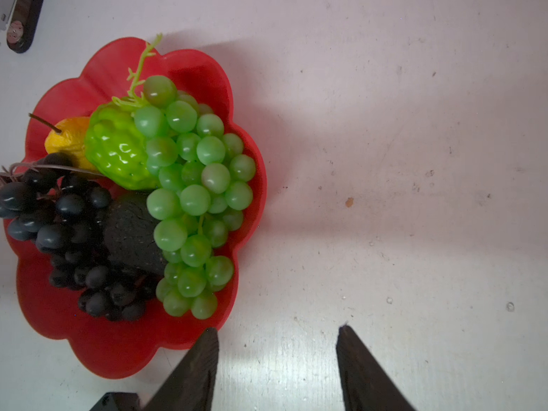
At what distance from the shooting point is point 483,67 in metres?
0.177

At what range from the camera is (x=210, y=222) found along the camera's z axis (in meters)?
0.165

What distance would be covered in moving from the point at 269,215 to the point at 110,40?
0.277m

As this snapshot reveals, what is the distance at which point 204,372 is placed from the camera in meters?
0.077

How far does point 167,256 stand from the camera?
16.2 centimetres

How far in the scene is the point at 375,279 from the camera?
184 millimetres

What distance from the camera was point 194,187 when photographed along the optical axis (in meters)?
0.149

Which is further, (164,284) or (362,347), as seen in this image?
(164,284)

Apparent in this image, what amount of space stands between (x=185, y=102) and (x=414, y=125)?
0.173 metres

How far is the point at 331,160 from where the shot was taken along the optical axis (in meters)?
0.201

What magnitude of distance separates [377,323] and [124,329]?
20.7cm

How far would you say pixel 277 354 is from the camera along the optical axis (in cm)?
19.9

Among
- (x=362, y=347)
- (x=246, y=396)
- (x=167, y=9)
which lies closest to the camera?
(x=362, y=347)

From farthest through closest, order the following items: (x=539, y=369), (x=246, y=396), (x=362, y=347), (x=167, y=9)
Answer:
(x=167, y=9)
(x=246, y=396)
(x=539, y=369)
(x=362, y=347)

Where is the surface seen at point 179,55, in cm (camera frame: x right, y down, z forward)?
(-7.5, -11.2, 19.0)

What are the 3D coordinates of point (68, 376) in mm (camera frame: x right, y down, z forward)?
(-218, 170, 255)

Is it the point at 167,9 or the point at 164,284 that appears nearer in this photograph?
the point at 164,284

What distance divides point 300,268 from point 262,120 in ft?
0.426

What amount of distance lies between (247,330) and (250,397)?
0.052 m

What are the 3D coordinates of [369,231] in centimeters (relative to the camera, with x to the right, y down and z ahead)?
(7.6, 2.0, 18.9)

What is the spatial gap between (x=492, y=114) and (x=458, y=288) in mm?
123

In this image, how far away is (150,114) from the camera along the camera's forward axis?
0.149 metres

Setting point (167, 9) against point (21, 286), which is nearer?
point (21, 286)
